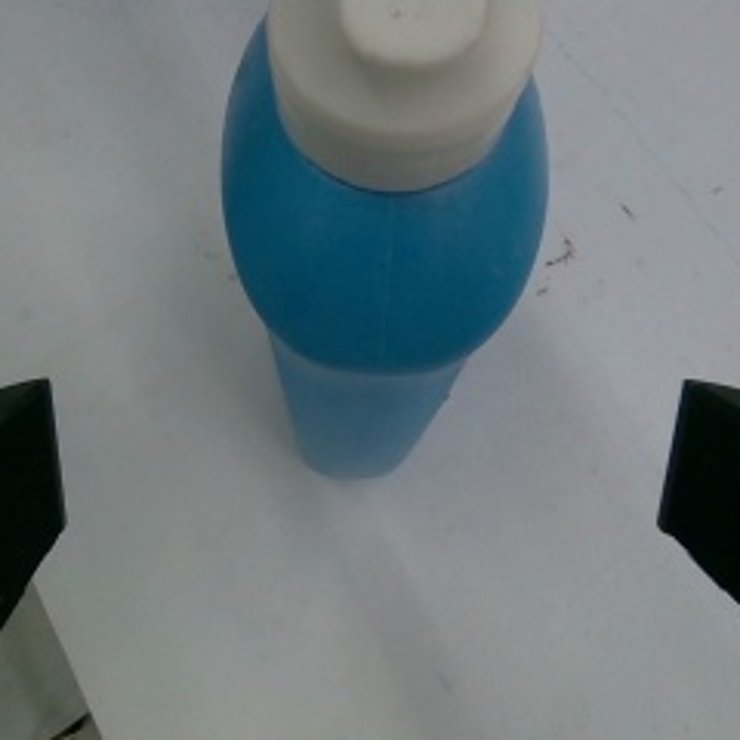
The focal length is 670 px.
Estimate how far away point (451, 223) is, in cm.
9.2
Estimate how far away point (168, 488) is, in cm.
25.4
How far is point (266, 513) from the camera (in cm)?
25.0
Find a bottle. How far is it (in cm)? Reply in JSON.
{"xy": [386, 158], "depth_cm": 8.0}
